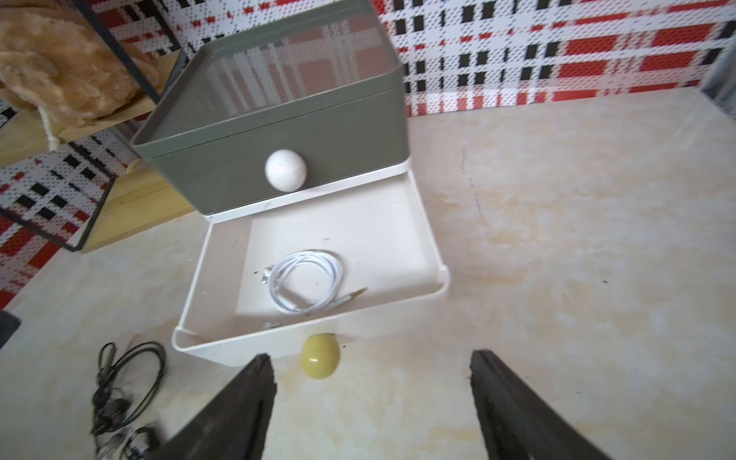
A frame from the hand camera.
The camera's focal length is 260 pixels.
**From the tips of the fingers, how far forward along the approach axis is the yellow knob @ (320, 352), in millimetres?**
61

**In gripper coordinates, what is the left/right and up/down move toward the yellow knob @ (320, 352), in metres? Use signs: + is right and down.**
[-0.036, 0.066]

